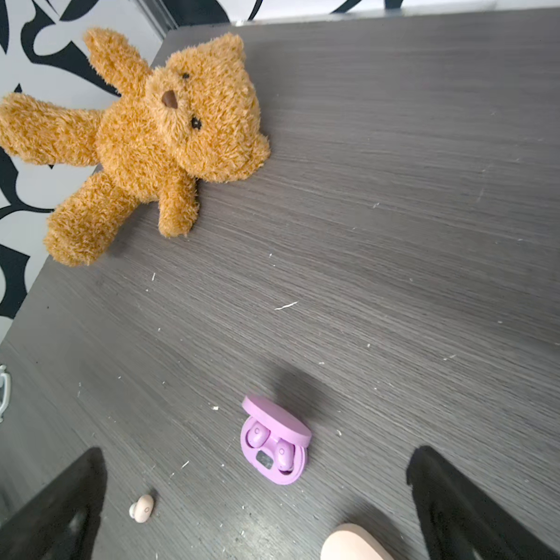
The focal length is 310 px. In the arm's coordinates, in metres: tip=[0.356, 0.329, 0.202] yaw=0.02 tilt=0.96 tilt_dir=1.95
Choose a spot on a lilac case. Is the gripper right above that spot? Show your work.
Lilac case: pixel (285, 428)
Going straight down, the gripper lands at: (363, 439)
Gap right in the image ≈ -0.048 m
Gap up in the image ≈ 0.008 m
Image right, in the arm's axes = (cos(yaw), sin(yaw)) = (cos(0.02), sin(0.02)) = (1.000, 0.020)
Image up, in the arm's axes = (-sin(yaw), cos(yaw)) = (-0.020, 1.000)
Move = gap right × image right + gap up × image up = -0.048 × (1.000, 0.020) + 0.008 × (-0.020, 1.000) = (-0.048, 0.007) m
Goal = tip + move = (0.356, 0.329) + (-0.048, 0.007) = (0.308, 0.336) m
Length of the move = √((-0.048)² + 0.007²) = 0.049 m
Lined up (within 0.02 m)? 0.049 ≥ 0.02, so no
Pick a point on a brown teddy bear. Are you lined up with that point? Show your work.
Brown teddy bear: pixel (179, 131)
Going straight down, the gripper lands at: (363, 439)
Gap right in the image ≈ -0.134 m
Gap up in the image ≈ 0.275 m
Image right, in the arm's axes = (cos(yaw), sin(yaw)) = (cos(0.02), sin(0.02)) = (1.000, 0.020)
Image up, in the arm's axes = (-sin(yaw), cos(yaw)) = (-0.020, 1.000)
Move = gap right × image right + gap up × image up = -0.134 × (1.000, 0.020) + 0.275 × (-0.020, 1.000) = (-0.140, 0.272) m
Goal = tip + move = (0.356, 0.329) + (-0.140, 0.272) = (0.216, 0.601) m
Length of the move = √((-0.140)² + 0.272²) = 0.306 m
Lined up (within 0.02 m)? 0.306 ≥ 0.02, so no
